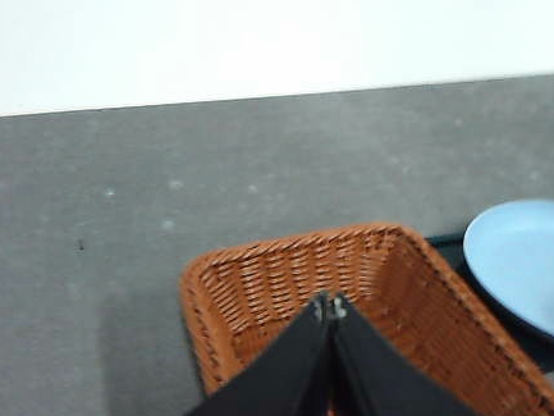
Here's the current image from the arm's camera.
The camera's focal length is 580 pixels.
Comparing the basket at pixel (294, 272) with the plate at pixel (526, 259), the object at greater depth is the plate.
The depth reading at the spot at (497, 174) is 66.7 centimeters.
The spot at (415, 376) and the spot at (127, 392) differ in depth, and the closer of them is the spot at (415, 376).
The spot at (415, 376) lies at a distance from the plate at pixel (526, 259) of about 49.4 centimeters.
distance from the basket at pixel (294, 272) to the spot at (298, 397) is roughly 36.7 centimeters
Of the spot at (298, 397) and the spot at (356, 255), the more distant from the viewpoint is the spot at (356, 255).
